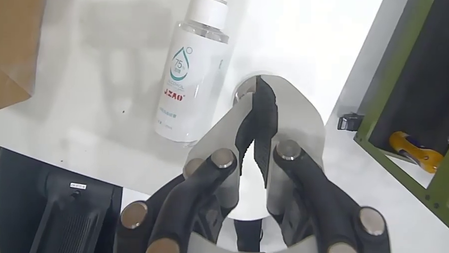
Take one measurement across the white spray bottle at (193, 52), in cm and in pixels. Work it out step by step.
Physical span ~ 3.9 cm
Endpoints: (169, 47), (222, 59)
Apparent span = sqrt((222 - 169)**2 + (59 - 47)**2) = 54 px
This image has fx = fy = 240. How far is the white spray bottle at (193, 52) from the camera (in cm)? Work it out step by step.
Depth = focal length * physical span / apparent span = 240 * 3.9 / 54 = 17.3 cm
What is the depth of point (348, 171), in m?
0.954
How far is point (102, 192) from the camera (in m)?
0.626
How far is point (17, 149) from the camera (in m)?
0.224
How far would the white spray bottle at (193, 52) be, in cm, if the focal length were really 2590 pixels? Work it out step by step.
Depth = focal length * physical span / apparent span = 2590 * 3.9 / 54 = 187.1 cm
